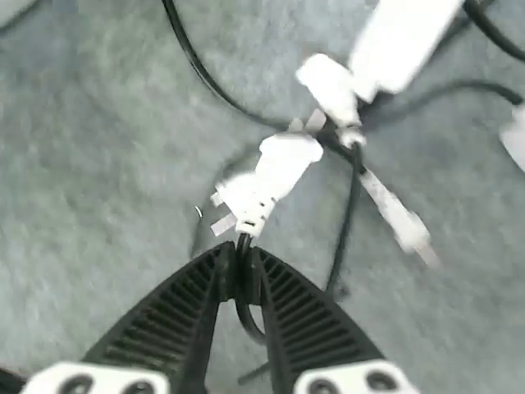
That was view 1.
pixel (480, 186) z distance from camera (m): 0.19
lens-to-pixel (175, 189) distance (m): 0.18
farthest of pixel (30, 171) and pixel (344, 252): pixel (344, 252)
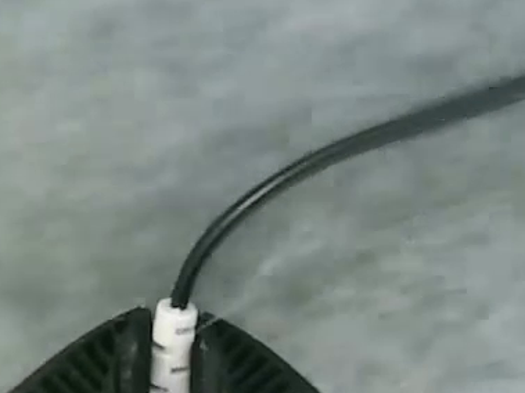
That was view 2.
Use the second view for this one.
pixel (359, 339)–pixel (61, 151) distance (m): 0.07
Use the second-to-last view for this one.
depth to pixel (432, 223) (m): 0.19
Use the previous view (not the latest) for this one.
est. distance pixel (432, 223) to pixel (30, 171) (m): 0.19
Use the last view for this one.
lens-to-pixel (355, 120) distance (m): 0.11
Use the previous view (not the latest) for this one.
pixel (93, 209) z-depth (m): 0.17
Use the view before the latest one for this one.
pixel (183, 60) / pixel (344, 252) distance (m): 0.12
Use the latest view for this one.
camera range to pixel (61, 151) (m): 0.11
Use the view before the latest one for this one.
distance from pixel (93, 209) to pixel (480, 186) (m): 0.19
